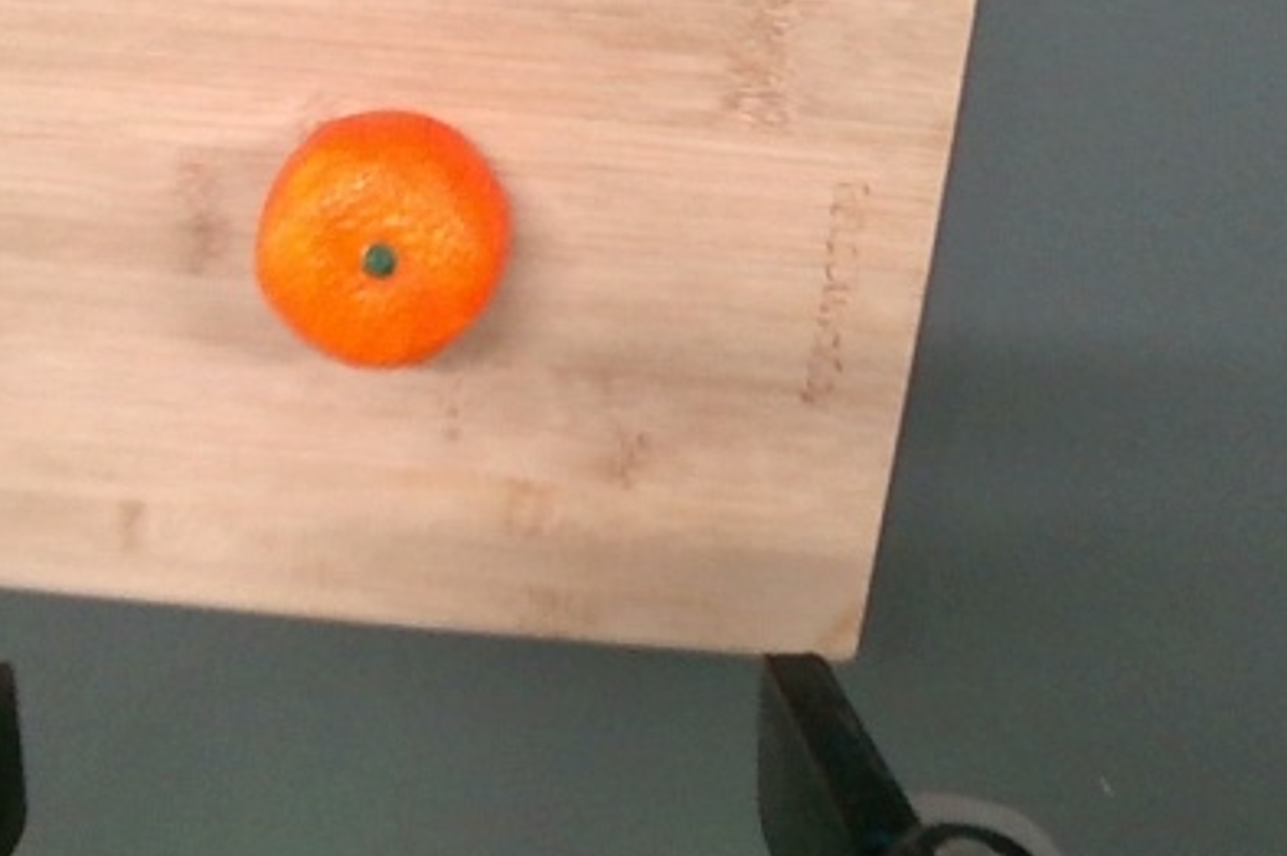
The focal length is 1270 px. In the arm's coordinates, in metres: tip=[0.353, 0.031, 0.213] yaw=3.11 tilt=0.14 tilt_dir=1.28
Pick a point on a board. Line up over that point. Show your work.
Board: pixel (73, 50)
Going straight down, the gripper lands at: (466, 298)
Error right in the picture ≈ -0.109 m
Error up in the picture ≈ 0.078 m
Picture right, in the arm's axes = (cos(yaw), sin(yaw)) = (cos(3.11), sin(3.11)) = (-1.000, 0.032)
Picture up, in the arm's axes = (-sin(yaw), cos(yaw)) = (-0.032, -1.000)
Move = error right * picture right + error up * picture up = -0.109 * (-1.000, 0.032) + 0.078 * (-0.032, -1.000) = (0.107, -0.081) m
Goal = tip + move = (0.353, 0.031) + (0.107, -0.081) = (0.460, -0.050) m
Distance to move = sqrt(0.107^2 + (-0.081)^2) = 0.134 m
Lined up already (within 0.02 m)? 0.134 >= 0.02, so no
